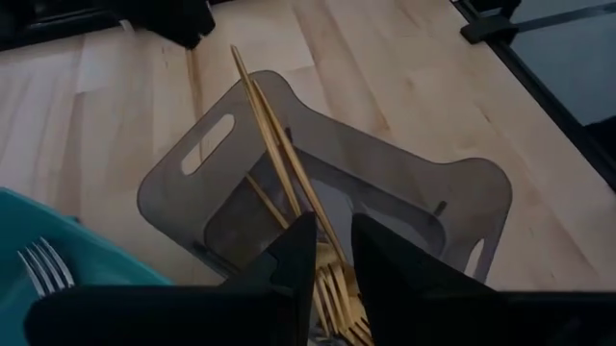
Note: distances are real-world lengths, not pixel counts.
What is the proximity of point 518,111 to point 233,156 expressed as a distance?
280mm

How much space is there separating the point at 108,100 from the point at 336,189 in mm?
280

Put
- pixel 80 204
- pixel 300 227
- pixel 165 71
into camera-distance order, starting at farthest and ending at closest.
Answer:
pixel 165 71, pixel 80 204, pixel 300 227

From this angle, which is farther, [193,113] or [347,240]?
[193,113]

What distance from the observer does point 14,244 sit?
0.233 metres

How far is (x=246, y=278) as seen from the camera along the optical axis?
0.062 metres

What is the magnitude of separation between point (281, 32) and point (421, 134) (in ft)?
0.715

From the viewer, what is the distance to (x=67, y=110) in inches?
13.62

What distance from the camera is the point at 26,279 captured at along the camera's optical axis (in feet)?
0.798

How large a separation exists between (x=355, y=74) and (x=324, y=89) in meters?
0.040

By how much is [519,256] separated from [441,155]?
10.2cm

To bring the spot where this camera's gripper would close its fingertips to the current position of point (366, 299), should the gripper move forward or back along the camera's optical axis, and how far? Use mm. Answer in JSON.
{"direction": "back", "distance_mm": 21}

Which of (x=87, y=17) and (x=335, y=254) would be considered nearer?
(x=335, y=254)

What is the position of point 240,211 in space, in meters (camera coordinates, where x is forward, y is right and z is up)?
(0.268, -0.060, -0.031)

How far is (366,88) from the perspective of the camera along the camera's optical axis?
12.99 inches

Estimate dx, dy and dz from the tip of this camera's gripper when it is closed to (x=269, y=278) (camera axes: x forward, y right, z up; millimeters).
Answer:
(-48, -18, -1)

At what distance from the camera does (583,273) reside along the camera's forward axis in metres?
0.225

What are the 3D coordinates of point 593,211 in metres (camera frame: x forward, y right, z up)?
(0.247, 0.227, -0.029)

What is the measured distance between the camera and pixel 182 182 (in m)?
0.288

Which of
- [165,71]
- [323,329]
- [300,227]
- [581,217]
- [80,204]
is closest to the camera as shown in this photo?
[300,227]

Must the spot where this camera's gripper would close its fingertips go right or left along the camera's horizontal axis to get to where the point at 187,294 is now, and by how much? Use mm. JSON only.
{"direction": "left", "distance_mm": 24}

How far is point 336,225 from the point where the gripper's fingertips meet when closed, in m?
0.147

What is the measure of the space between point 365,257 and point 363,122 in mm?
236

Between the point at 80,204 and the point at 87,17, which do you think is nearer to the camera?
the point at 80,204

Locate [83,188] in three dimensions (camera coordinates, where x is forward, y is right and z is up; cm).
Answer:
(29.3, -21.5, -1.2)

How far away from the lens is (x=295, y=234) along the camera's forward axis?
8.6 cm

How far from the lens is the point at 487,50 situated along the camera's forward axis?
0.349m
